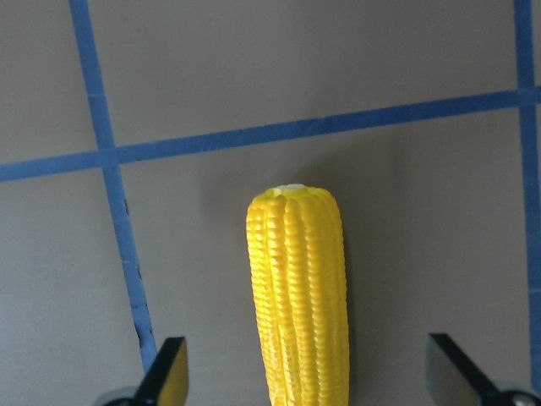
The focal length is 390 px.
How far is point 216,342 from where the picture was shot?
243mm

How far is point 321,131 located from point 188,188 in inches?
3.27

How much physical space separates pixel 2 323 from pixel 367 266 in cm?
22.6

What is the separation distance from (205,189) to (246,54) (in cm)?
7.8

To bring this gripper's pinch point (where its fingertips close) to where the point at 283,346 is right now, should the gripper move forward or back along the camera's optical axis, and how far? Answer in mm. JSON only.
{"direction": "forward", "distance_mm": 41}

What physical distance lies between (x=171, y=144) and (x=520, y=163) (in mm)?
201

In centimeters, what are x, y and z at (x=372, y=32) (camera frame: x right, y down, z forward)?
(5.3, -9.2, 21.3)

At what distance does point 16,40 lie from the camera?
0.212m

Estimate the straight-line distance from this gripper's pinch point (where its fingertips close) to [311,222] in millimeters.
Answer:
57

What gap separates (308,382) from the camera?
0.204 m

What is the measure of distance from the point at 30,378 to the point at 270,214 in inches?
7.58

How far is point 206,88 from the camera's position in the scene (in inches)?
8.54

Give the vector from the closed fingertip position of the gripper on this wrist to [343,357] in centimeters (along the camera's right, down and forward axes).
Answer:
(2.5, 2.5, 4.9)

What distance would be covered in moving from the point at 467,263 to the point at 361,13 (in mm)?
157

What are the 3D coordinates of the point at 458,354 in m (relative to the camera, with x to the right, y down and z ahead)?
(0.060, 0.050, 0.127)

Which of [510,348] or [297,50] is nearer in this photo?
[297,50]

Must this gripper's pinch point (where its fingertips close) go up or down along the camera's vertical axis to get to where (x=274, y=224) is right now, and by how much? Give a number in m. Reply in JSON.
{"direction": "up", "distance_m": 0.048}

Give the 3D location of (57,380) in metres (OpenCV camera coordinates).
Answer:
(-0.137, 0.112, 0.246)

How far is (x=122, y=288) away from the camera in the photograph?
0.236 m

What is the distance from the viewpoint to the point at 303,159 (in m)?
0.224

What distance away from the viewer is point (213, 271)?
0.771 ft

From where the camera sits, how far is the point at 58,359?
243 millimetres

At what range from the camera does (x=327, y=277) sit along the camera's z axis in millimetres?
196

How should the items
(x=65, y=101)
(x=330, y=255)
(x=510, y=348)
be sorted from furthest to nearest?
(x=510, y=348) > (x=65, y=101) > (x=330, y=255)

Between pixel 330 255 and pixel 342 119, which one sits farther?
pixel 342 119

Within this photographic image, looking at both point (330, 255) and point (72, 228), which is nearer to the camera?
point (330, 255)

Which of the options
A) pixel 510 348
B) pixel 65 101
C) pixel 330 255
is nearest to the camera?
pixel 330 255
